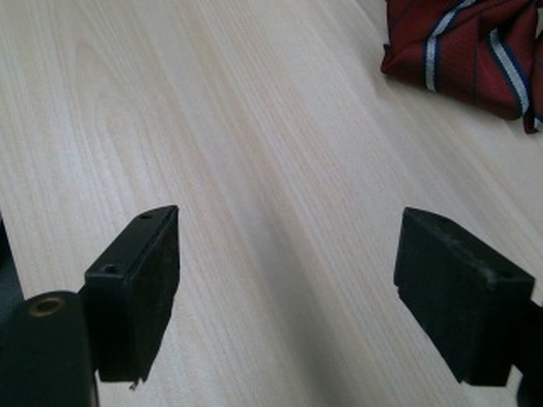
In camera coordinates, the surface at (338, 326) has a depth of 160 mm.
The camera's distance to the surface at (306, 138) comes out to 183 mm.
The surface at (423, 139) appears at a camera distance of 180 mm.
